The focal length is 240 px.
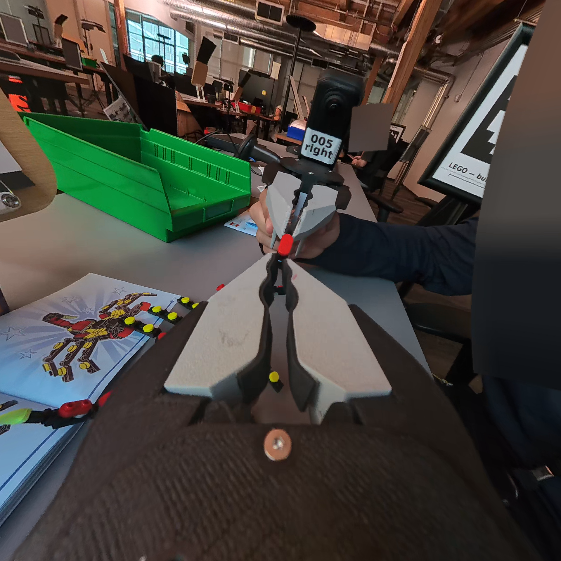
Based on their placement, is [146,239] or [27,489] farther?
[146,239]

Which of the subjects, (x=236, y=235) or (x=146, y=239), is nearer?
(x=146, y=239)

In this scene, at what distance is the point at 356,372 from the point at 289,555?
4.1 cm

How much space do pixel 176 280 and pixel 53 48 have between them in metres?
6.494

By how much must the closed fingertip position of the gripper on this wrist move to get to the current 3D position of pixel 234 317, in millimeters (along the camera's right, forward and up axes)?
(-17, -65, -29)

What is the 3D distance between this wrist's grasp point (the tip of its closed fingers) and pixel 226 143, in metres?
0.911

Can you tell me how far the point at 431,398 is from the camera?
2.46 inches

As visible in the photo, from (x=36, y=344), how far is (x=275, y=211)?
201 millimetres

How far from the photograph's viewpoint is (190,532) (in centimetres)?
3.9

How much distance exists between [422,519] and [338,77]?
0.916 ft

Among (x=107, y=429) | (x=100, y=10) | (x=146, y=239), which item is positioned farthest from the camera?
(x=100, y=10)

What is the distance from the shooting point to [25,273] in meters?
0.238

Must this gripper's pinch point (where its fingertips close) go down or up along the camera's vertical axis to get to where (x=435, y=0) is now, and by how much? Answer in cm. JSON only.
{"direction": "up", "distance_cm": 289.9}

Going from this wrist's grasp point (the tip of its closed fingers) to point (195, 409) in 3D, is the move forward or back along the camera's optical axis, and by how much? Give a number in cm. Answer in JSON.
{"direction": "back", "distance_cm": 9.3}

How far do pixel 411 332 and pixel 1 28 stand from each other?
21.342 ft

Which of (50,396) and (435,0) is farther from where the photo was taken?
(435,0)

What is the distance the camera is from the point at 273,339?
0.244 metres

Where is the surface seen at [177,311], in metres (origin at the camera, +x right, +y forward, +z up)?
(-0.107, 0.245, -0.032)

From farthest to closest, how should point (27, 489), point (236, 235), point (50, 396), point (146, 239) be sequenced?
point (236, 235), point (146, 239), point (50, 396), point (27, 489)

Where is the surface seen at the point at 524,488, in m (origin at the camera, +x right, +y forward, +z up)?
(0.230, 0.221, -0.195)

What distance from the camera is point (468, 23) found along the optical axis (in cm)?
393.2

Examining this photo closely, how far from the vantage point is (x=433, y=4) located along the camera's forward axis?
247.0 centimetres

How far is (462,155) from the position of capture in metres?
0.573

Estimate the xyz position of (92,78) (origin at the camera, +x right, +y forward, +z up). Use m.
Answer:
(-3.265, 4.094, 3.514)

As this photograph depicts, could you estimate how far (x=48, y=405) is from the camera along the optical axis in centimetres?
15.3

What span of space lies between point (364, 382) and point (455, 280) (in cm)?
41.2

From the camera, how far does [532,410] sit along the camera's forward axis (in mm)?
244
